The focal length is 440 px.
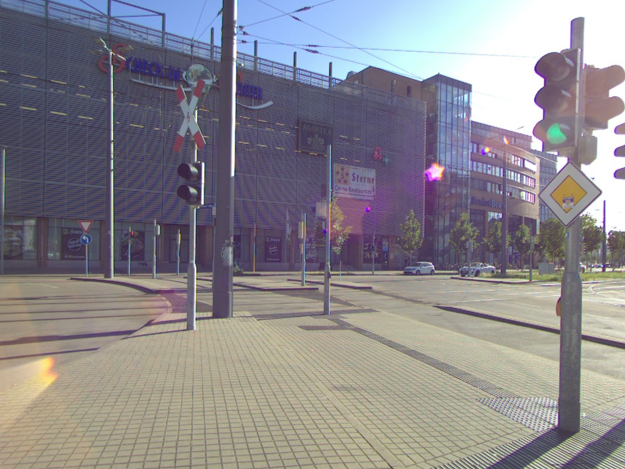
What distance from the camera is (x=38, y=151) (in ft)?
124

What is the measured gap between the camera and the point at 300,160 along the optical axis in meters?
53.7

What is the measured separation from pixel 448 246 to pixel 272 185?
115 ft

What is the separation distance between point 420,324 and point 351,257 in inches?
1953

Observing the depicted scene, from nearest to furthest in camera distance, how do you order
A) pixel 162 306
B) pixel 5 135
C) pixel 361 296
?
pixel 162 306 → pixel 361 296 → pixel 5 135

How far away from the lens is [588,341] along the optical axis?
880cm

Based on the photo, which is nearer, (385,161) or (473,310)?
(473,310)

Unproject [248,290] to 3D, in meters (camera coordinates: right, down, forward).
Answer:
(-2.72, 2.27, 18.38)

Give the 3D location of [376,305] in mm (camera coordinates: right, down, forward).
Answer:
(2000, 2191, 14116)

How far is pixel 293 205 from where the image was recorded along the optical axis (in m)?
53.1

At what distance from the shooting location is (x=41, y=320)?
29.9ft

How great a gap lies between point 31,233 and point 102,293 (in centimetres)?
2899

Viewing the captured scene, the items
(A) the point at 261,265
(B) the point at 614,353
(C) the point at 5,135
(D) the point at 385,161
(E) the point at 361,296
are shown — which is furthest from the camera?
(D) the point at 385,161

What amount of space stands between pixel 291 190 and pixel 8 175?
28881 millimetres

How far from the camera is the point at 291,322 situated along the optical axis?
383 inches

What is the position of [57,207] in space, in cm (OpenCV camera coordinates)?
(-2327, -243, 3838)

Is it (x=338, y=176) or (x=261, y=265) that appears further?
(x=338, y=176)

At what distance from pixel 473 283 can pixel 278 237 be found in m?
27.8

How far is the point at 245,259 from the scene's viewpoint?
49.6 m

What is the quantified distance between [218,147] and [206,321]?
381 cm

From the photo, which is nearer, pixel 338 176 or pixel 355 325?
pixel 355 325

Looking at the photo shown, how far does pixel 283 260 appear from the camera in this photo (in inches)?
1961

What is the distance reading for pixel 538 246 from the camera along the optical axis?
79.5 metres
